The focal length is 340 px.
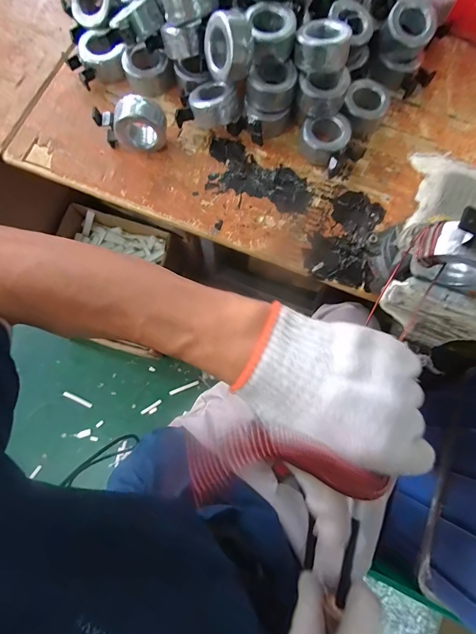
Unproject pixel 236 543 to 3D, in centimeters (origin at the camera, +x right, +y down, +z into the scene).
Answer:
(-0.2, 29.3, 43.9)

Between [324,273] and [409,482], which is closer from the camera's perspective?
[324,273]

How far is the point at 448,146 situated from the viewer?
529 mm

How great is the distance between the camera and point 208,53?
18.15 inches

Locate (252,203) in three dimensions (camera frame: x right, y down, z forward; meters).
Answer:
(0.021, -0.166, 0.497)

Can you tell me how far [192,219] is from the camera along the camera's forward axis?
0.492 meters

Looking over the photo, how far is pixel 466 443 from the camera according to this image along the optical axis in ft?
2.891

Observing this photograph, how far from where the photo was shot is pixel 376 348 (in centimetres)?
22.2

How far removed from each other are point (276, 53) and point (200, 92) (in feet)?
0.384

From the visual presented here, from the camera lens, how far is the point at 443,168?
1.308ft

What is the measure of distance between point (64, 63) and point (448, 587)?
4.270ft

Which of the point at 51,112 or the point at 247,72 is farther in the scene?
the point at 51,112

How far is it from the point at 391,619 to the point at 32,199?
63.81 inches

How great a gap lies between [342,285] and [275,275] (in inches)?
33.09

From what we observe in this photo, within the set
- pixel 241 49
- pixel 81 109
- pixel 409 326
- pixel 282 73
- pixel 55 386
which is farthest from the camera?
pixel 55 386

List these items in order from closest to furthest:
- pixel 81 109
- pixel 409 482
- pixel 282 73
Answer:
1. pixel 282 73
2. pixel 81 109
3. pixel 409 482

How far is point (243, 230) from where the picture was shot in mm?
487

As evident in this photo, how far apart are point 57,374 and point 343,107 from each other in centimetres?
120.2

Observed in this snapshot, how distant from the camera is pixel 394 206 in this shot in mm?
498

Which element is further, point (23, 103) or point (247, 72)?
point (23, 103)

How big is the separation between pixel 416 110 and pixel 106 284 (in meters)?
0.586

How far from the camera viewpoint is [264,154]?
0.515 m

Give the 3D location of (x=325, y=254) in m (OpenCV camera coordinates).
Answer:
(0.124, -0.088, 0.480)
